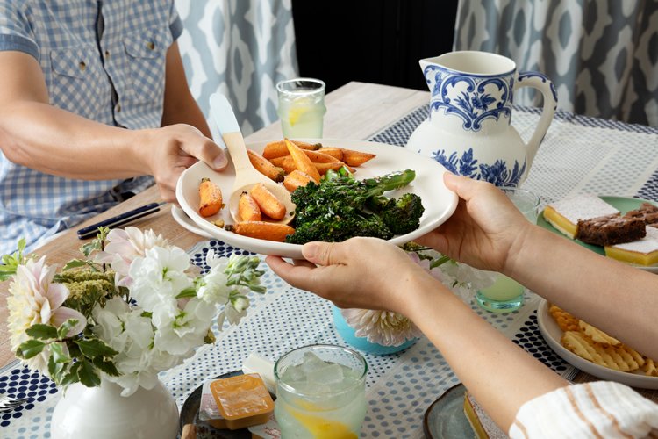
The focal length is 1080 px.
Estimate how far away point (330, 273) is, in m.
1.122
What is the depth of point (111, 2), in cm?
179.1
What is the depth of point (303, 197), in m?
1.207
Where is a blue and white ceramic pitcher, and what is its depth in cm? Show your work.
Location: (479, 116)
Edge pixels: (447, 53), (514, 184)
Span in pixels = √((514 - 447)² + (184 - 53)²) = 147 px
Actual span ≈ 19.2 cm
Depth = focal length · actual span / span in pixels = 1080 · 19.2 / 147 = 141.1 cm
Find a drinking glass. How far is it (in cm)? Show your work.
Location: (503, 284)
Edge pixels: (497, 312), (527, 190)
Span in pixels = √((527 - 497)² + (312 - 190)²) = 126 px
Actual span ≈ 15.3 cm
Depth = focal length · actual span / span in pixels = 1080 · 15.3 / 126 = 131.1 cm
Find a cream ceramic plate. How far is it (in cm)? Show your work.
Location: (374, 168)
Edge pixels: (182, 207), (442, 183)
Span in pixels = √((442 - 182)² + (207 - 183)²) = 261 px
Actual span ≈ 30.9 cm
Depth = focal length · actual span / span in pixels = 1080 · 30.9 / 261 = 127.9 cm
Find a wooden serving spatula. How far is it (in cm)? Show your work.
Location: (243, 161)
Edge pixels: (210, 96), (275, 221)
Span in pixels = √((275 - 210)² + (221 - 96)²) = 141 px
Actual span ≈ 17.2 cm
Depth = focal length · actual span / span in pixels = 1080 · 17.2 / 141 = 131.7 cm
